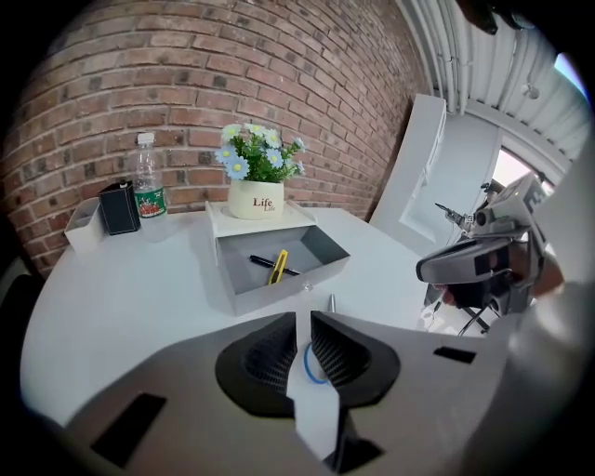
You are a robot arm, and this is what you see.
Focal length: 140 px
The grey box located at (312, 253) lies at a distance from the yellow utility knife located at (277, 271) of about 12.6 centimeters.
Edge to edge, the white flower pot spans 7.4 centimeters.
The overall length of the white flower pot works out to 11.7 centimeters.
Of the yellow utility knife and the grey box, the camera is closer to the yellow utility knife.
